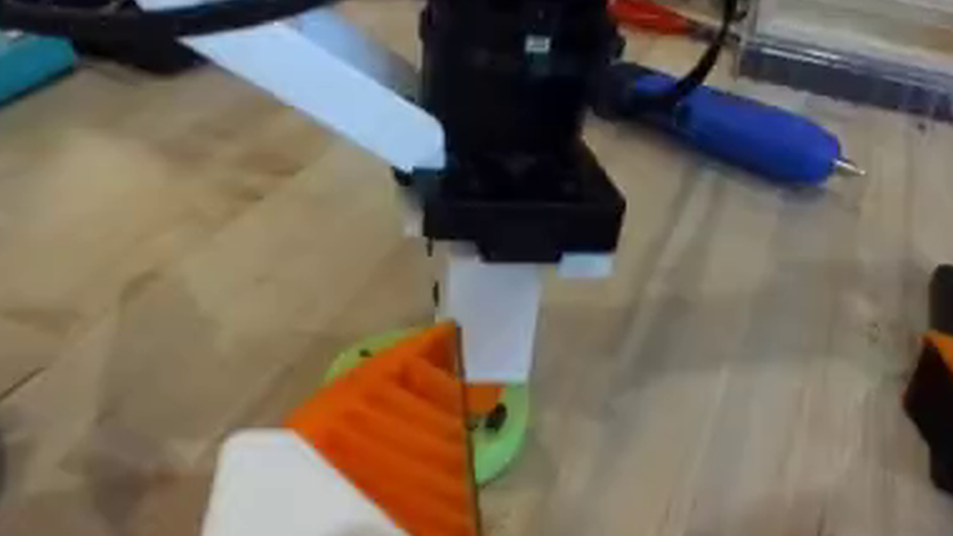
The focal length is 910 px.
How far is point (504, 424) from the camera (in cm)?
38.1
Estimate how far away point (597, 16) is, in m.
0.280
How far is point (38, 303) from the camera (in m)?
0.433
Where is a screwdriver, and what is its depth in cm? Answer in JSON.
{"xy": [755, 137], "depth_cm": 61.9}
